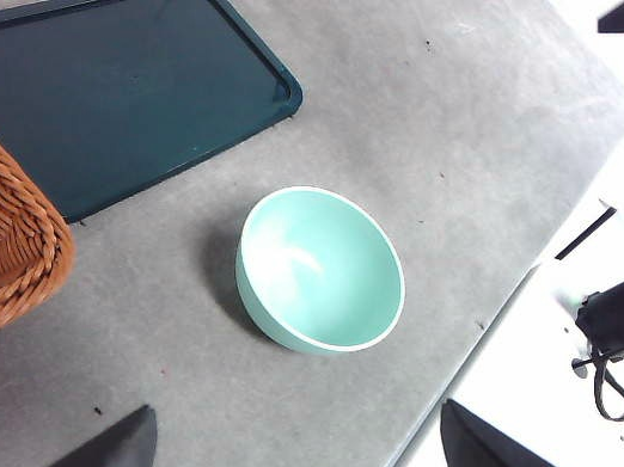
<question>What distance along the pointing axis separates the jaws from the teal bowl @ [322, 269]? Measure in inches. Round it. Spell it out.</question>
<answer>eleven inches</answer>
<question>quick one: wrist camera frame, up or down for the fingers to point at the flat dark green tray @ [114, 90]</question>
<answer>up</answer>
<question>Can you confirm the teal bowl @ [322, 269] lies to the right of the end effector?</question>
<answer>yes</answer>
<question>Project the fingertip-to-flat dark green tray @ [114, 90] vector onto the approach axis: how long is it? Measure in inches. Round it. Spell it out.</question>
<answer>thirteen inches</answer>
<question>How far left/right must the TCP travel to sit in line with the flat dark green tray @ [114, 90]? Measure in inches. Round it. Spell it out.</question>
<answer>five inches left</answer>
